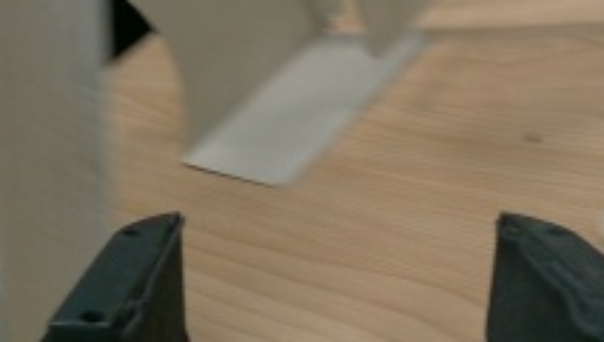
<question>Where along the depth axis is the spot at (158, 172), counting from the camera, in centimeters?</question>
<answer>It's roughly 35.9 centimeters from the lens.</answer>
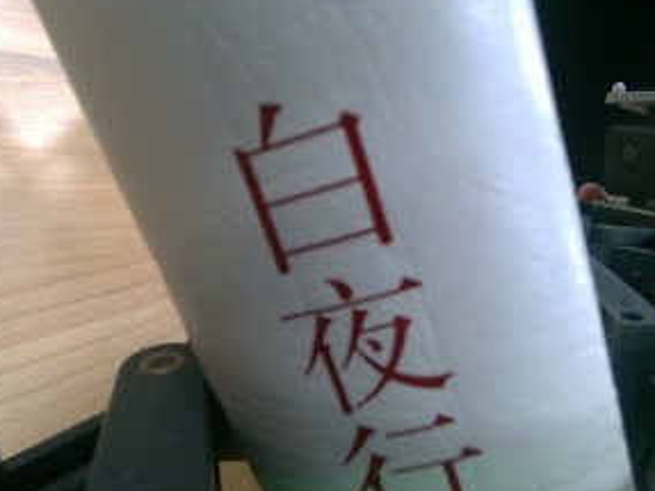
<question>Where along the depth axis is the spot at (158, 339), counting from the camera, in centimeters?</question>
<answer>It's roughly 20.2 centimeters from the lens.</answer>
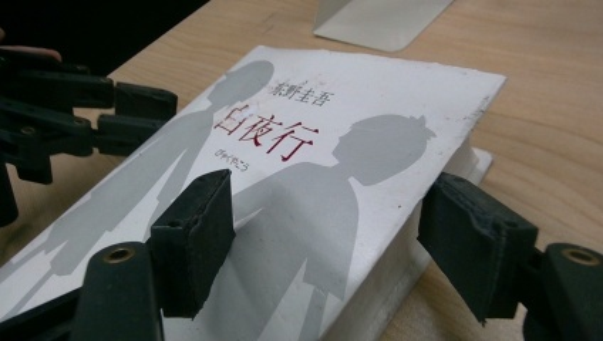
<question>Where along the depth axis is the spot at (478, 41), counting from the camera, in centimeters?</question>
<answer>It's roughly 19.2 centimeters from the lens.</answer>
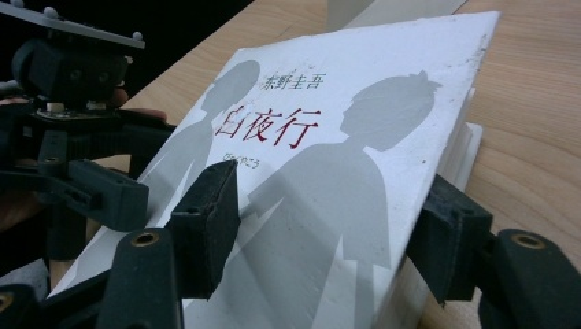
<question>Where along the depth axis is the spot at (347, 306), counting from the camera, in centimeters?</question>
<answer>It's roughly 6.9 centimeters from the lens.</answer>
